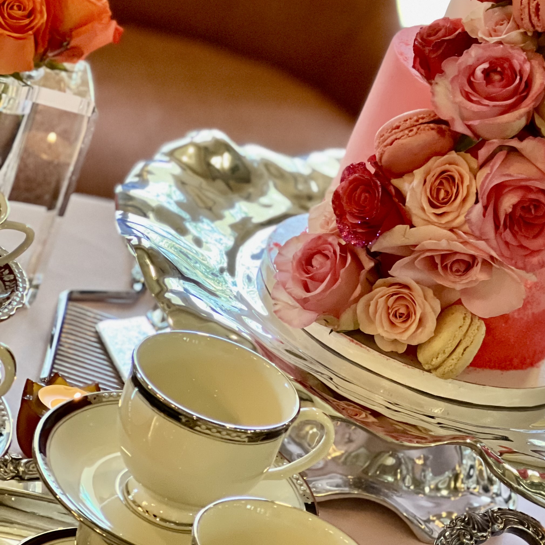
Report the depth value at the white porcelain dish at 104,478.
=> 83.9 centimetres
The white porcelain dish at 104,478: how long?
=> 14.4 centimetres
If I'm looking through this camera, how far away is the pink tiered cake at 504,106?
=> 97.0 centimetres
